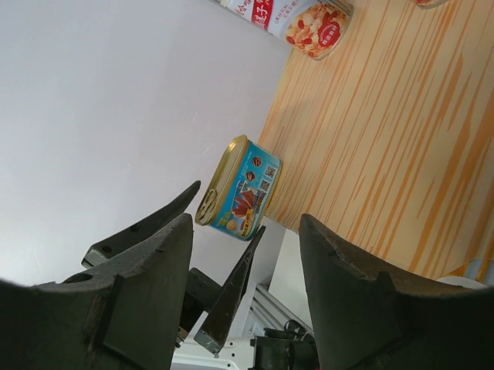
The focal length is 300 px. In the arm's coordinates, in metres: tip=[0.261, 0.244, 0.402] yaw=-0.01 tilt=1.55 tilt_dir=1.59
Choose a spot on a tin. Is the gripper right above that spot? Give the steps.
Tin: at (234, 203)
Where the gripper would land: (360, 248)
Offset right in the picture ≈ -0.112 m
Offset up in the picture ≈ 0.087 m
Picture right, in the arm's axes = (cos(yaw), sin(yaw)) = (cos(-0.01), sin(-0.01)) = (1.000, -0.010)
Picture up, in the arm's axes = (-sin(yaw), cos(yaw)) = (0.010, 1.000)
Move = offset right × picture right + offset up × picture up = -0.112 × (1.000, -0.010) + 0.087 × (0.010, 1.000) = (-0.111, 0.088) m
New position = tip + move = (0.261, 0.244) + (-0.111, 0.088) = (0.150, 0.332) m
Distance to move = √((-0.111)² + 0.088²) = 0.142 m
Lined up (within 0.02 m)? 0.142 ≥ 0.02, so no
